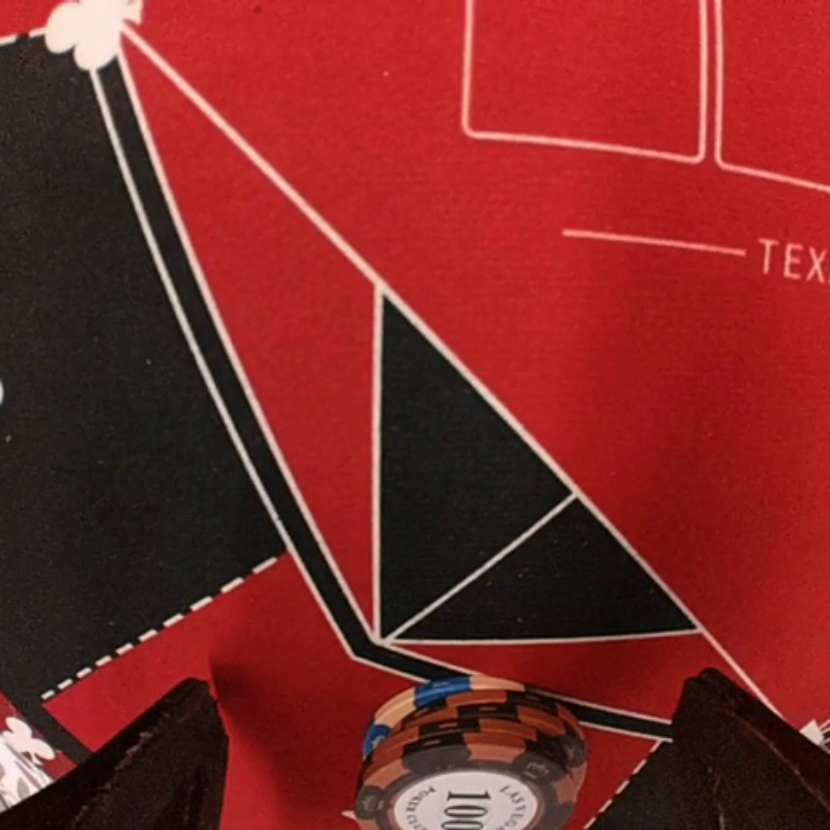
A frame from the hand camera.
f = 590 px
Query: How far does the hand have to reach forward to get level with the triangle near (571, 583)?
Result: 10 mm
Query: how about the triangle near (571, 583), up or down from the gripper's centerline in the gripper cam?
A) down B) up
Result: B) up
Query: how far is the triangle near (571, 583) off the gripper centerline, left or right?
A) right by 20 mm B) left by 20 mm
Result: A) right by 20 mm
